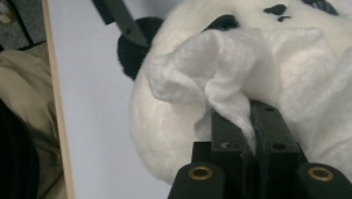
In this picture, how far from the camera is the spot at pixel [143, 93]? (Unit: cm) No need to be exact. 13 cm.
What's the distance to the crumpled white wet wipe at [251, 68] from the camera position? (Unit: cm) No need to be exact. 9 cm.
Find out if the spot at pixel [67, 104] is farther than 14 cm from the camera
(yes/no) Yes.
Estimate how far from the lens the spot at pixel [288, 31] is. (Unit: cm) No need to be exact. 10 cm.
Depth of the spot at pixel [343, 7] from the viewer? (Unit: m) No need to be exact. 0.13 m.
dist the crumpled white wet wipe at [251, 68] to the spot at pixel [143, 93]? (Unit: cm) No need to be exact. 5 cm.
